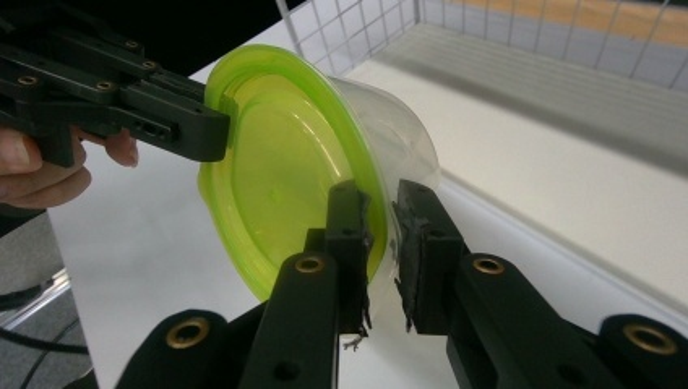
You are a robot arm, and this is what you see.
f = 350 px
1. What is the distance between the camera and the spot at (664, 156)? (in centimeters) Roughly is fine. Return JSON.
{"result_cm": 22}
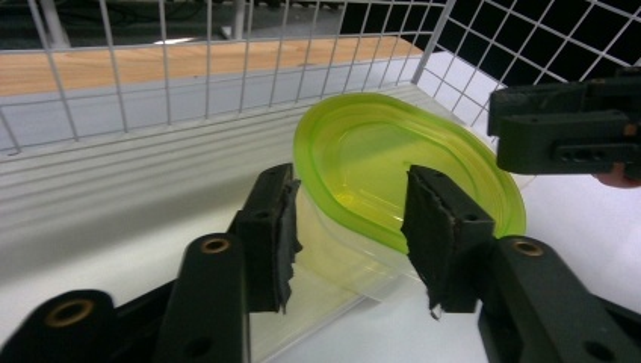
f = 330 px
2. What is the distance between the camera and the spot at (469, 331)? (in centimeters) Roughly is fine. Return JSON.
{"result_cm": 18}
